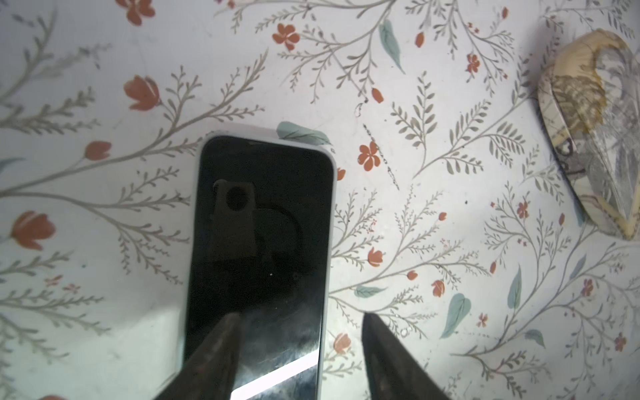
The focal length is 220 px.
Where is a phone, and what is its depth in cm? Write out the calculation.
Position in the image: (261, 257)
Edges: (191, 263), (328, 273)
Span in pixels = sqrt((328 - 191)^2 + (273 - 263)^2) = 137 px
Physical span ≈ 6.8 cm
Distance = focal length * physical span / span in pixels = 220 * 6.8 / 137 = 10.9 cm
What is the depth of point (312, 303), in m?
0.120
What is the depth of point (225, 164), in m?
0.107
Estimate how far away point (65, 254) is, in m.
0.097
